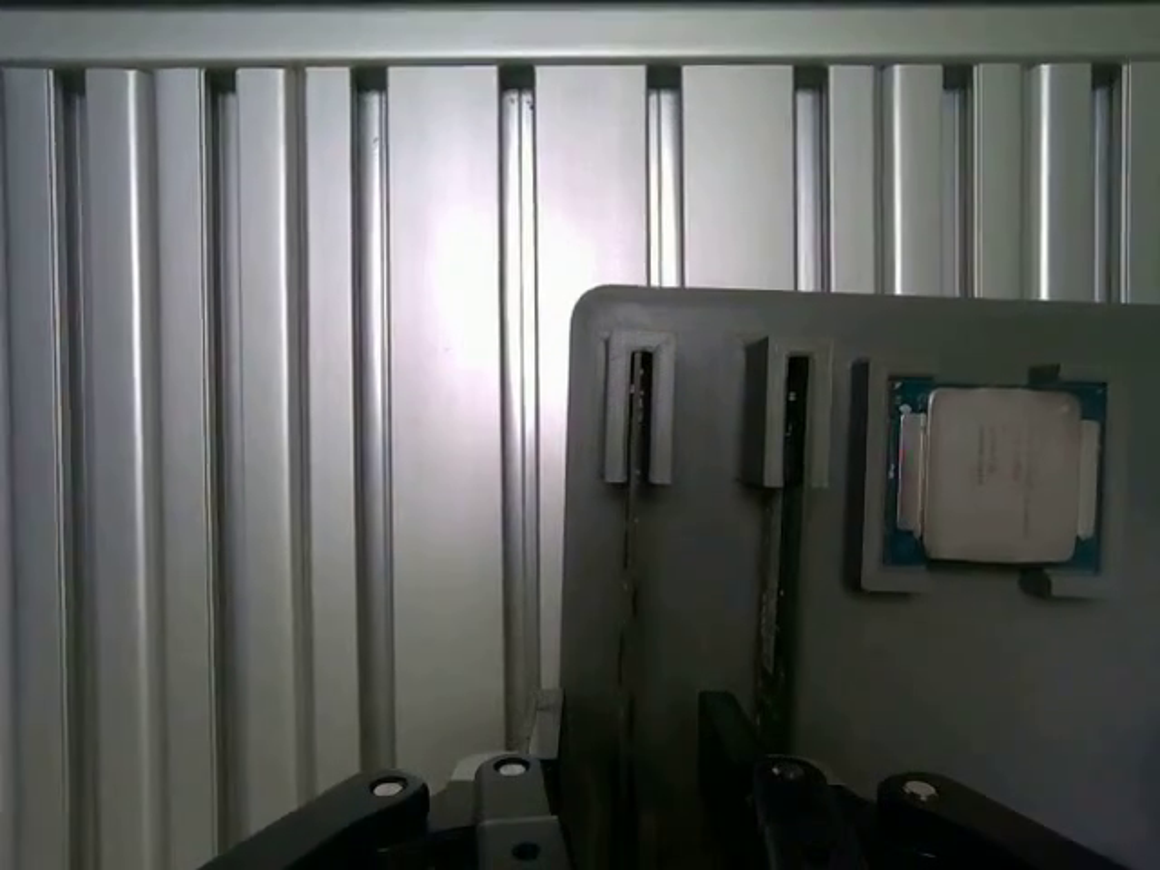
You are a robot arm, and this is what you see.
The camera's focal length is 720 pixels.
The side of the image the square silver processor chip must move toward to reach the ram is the left.
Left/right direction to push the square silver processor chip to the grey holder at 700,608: left.
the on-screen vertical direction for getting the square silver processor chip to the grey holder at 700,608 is down
